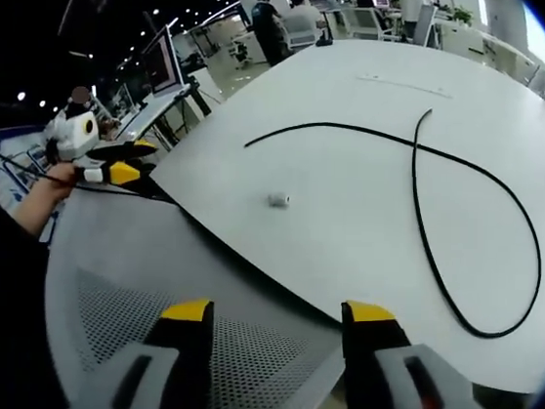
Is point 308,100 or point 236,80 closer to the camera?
point 308,100

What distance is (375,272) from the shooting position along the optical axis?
0.211m

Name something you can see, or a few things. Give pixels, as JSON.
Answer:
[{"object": "cable", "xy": [427, 173]}]

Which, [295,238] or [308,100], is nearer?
[295,238]

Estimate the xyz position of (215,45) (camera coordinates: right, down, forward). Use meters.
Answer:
(-1.517, -4.151, 4.030)

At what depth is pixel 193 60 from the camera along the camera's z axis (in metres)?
4.151

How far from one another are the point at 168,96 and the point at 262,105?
0.346 metres

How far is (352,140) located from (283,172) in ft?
0.467

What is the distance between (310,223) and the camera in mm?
285

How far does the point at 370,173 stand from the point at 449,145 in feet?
0.598

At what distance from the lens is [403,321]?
0.540 feet

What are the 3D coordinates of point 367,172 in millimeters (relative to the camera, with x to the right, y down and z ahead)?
(149, -52, 297)

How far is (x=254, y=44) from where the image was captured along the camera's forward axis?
9.631 ft

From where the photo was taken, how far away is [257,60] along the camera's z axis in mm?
3260

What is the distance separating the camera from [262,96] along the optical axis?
608mm

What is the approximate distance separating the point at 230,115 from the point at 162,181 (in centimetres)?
28.6

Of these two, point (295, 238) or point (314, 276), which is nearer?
point (314, 276)

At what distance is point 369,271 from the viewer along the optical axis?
21.5 centimetres
